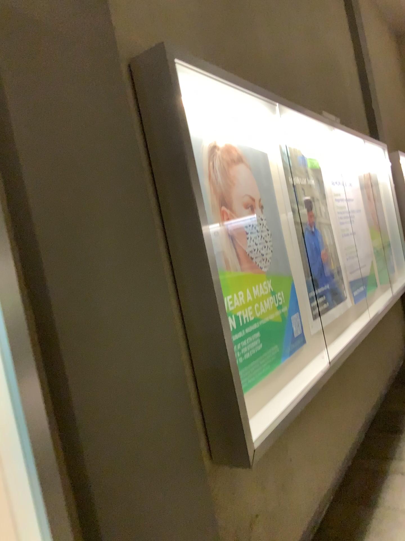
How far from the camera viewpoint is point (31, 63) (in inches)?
44.8

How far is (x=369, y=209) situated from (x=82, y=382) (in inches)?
144

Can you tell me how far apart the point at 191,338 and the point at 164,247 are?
34 cm

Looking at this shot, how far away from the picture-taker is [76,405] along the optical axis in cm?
109

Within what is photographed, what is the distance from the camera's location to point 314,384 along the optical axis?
2209 mm

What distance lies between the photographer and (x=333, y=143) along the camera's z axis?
10.9ft

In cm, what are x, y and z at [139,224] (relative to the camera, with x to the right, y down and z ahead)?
(-19, -13, 139)

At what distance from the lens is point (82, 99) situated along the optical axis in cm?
127

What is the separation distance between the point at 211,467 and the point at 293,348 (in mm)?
891

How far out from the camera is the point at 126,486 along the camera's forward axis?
1183 mm

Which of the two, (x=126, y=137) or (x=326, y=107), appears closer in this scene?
(x=126, y=137)

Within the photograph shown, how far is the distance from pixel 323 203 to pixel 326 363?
3.70 ft

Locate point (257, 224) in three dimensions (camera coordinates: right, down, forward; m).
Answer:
(0.27, -0.20, 2.17)

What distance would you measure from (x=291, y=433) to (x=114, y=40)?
1.86m

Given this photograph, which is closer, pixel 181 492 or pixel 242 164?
pixel 181 492

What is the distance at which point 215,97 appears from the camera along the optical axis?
1898 millimetres

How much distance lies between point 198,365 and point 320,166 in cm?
202

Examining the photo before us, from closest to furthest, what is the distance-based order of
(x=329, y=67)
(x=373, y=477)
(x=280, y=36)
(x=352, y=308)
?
(x=373, y=477) < (x=280, y=36) < (x=352, y=308) < (x=329, y=67)

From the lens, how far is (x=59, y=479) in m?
0.98

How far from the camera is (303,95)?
3350mm

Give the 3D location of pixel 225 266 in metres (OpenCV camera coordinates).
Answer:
(0.10, 0.01, 1.88)

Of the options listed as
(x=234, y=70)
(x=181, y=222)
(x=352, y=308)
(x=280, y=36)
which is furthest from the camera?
(x=352, y=308)

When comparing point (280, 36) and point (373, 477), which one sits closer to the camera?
point (373, 477)
